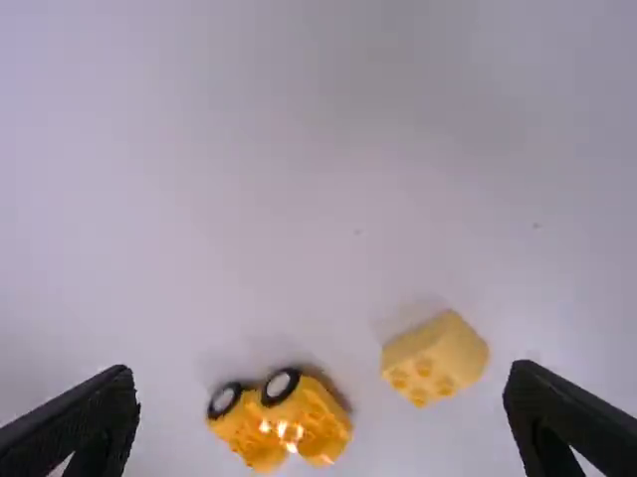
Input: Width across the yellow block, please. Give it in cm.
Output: 5.3 centimetres
